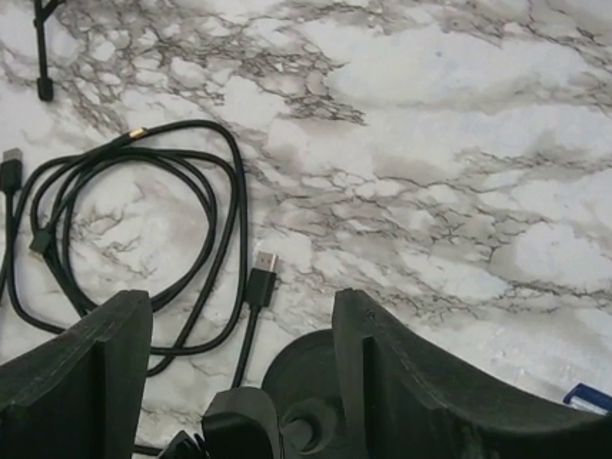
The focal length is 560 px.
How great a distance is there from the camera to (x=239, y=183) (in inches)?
17.53

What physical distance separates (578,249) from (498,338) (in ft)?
0.274

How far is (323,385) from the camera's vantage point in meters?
0.392

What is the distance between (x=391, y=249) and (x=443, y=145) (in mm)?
91

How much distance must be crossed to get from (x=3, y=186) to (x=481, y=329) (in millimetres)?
413

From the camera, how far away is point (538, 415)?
0.068 m

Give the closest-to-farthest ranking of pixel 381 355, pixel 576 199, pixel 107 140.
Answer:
pixel 381 355 < pixel 576 199 < pixel 107 140

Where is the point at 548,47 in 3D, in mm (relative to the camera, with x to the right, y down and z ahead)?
(186, -140, 443)

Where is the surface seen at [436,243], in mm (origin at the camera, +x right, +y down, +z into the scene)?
(95, 10, 420)

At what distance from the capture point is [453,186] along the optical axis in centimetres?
42.8

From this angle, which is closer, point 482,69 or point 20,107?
point 482,69

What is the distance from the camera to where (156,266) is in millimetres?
450

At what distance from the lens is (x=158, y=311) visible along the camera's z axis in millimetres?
440

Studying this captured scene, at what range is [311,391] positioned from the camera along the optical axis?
0.392 m

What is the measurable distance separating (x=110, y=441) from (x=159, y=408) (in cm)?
33.8

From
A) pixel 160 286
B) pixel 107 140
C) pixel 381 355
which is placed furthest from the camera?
pixel 107 140

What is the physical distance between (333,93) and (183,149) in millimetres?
134

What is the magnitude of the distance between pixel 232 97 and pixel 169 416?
0.866ft

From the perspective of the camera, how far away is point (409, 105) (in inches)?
17.70

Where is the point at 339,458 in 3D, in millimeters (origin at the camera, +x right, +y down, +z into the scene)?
(22, 155, 382)

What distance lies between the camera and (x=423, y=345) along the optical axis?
0.340 feet

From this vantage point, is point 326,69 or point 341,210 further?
point 326,69

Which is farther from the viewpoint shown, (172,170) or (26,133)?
(26,133)
